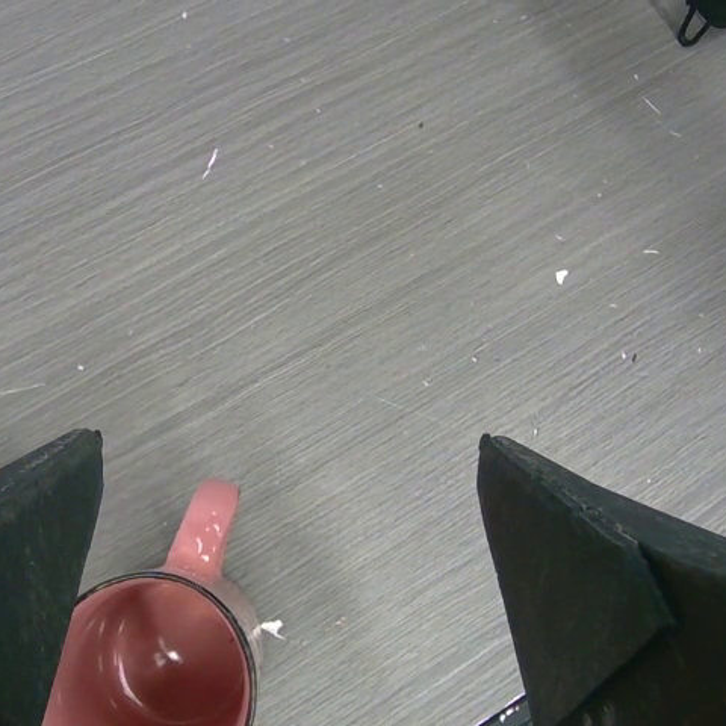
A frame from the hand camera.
Question: If you stood in front of the camera facing into its lens, which hand would be on the side of the pink cup at (159,664): left or right?
Answer: Right

Question: Because of the pink cup at (159,664), which side of the frame is the safe lane, left or right?
Answer: Right

